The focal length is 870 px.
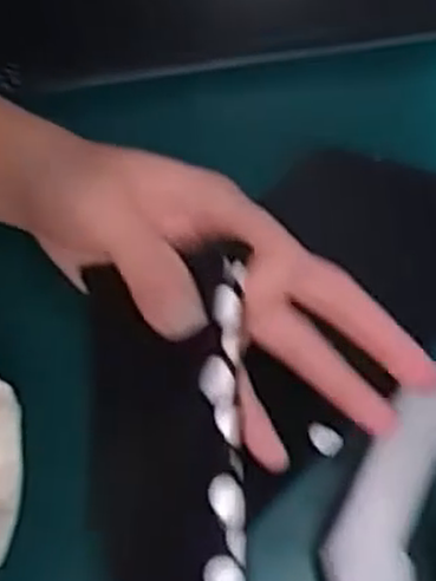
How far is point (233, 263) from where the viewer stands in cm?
25.0

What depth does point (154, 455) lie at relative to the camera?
417 millimetres

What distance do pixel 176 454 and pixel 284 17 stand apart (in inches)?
10.16

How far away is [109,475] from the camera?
0.417 metres

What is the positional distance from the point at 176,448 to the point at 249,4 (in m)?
0.257

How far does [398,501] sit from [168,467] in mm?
126

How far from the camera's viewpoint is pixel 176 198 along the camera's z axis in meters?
0.279

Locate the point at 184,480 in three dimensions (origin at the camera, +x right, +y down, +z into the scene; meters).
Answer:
(-0.016, 0.086, 0.412)

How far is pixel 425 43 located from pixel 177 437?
0.757 ft

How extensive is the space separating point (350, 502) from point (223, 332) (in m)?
0.119

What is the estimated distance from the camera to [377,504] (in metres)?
0.325

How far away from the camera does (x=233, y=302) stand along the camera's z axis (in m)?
0.246

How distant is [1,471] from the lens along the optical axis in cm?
34.8

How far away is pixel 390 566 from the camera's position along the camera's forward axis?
0.320m

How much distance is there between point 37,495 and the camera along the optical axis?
41.7 centimetres

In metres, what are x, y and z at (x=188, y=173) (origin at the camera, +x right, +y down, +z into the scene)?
(-0.010, -0.039, 0.282)

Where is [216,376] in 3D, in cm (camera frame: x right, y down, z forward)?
(-0.1, 2.3, 24.2)

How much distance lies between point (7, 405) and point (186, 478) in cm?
10.2
